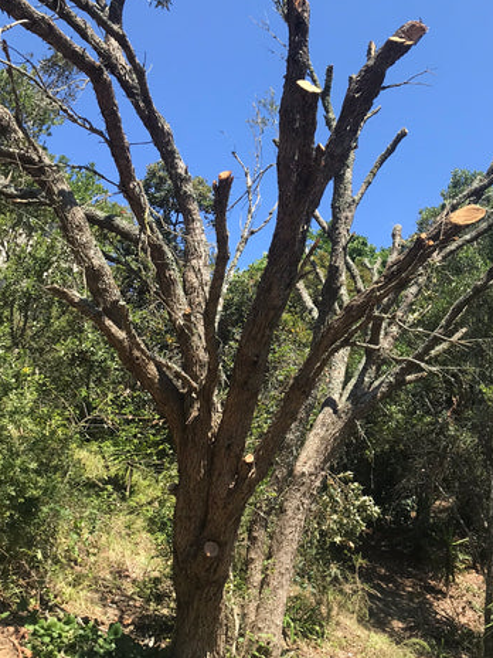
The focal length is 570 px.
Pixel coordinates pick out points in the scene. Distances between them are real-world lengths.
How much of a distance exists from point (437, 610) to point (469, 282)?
5562 millimetres

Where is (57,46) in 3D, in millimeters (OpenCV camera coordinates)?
(-1506, -2256, 4582)

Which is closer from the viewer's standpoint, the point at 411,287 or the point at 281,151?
the point at 281,151

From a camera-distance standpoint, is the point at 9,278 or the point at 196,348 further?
the point at 9,278

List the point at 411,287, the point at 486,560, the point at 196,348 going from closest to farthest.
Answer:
the point at 196,348
the point at 411,287
the point at 486,560

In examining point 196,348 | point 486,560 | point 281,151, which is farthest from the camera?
point 486,560

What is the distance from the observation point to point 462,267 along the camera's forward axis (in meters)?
10.8

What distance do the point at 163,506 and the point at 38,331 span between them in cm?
339

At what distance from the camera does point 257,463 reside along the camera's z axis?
12.3ft

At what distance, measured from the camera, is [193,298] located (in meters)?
4.65

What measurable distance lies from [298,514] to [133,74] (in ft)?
14.1

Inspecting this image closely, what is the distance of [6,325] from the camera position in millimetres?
5813

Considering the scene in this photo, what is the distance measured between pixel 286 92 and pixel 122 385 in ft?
15.0

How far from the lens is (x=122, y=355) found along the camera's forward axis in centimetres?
396

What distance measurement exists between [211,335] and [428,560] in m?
9.63

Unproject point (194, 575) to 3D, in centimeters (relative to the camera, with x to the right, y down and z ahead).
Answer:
(-36, 172, 399)

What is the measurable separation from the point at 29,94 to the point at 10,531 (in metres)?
7.86

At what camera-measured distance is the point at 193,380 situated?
4153 mm

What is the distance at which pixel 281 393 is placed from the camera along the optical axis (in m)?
6.55

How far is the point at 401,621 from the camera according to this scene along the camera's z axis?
28.7 ft

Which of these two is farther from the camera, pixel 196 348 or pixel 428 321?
pixel 428 321

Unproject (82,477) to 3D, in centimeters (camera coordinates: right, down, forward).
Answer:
(-152, 138, 534)

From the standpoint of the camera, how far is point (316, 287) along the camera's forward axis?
11512 millimetres
